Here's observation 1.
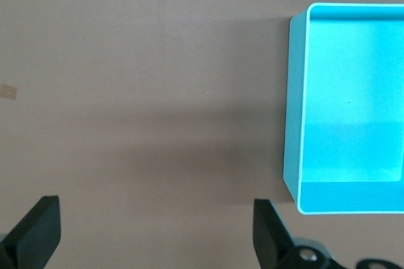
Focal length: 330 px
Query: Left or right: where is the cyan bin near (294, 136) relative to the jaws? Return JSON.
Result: {"value": "right"}
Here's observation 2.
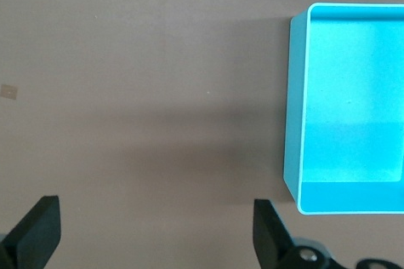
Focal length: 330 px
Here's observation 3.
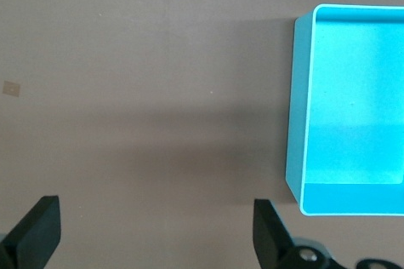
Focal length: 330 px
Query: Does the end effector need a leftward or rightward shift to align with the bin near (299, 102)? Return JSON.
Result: {"value": "right"}
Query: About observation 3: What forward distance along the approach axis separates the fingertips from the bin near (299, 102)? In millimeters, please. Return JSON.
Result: {"value_mm": 370}
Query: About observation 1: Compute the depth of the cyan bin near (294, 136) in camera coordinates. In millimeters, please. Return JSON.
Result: {"value_mm": 531}
